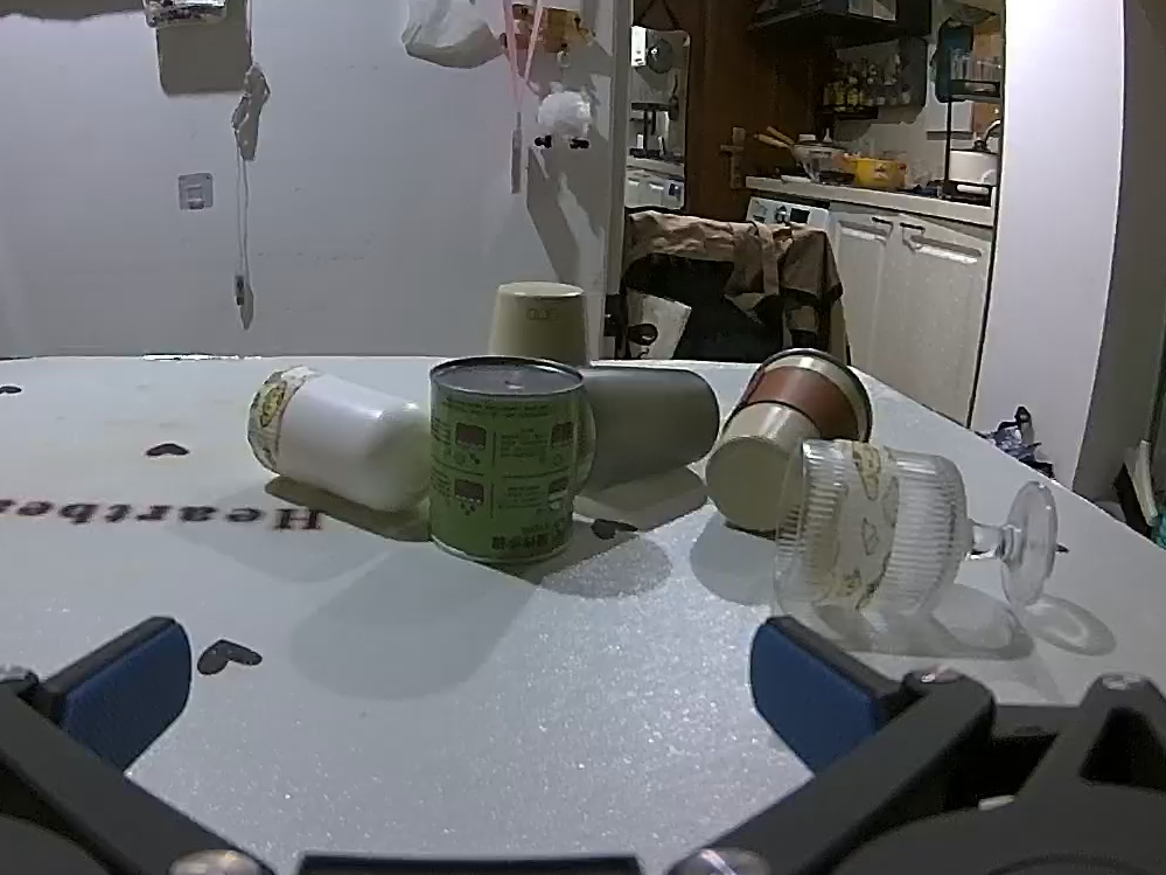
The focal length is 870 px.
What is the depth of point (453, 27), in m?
1.224
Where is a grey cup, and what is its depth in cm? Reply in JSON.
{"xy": [649, 425], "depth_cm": 46.4}
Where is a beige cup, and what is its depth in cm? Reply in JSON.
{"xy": [538, 320], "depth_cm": 50.3}
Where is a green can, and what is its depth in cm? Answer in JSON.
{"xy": [509, 460], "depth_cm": 38.3}
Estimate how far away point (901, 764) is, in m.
0.069
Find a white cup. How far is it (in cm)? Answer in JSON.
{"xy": [343, 443], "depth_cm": 42.7}
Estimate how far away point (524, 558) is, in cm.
39.8
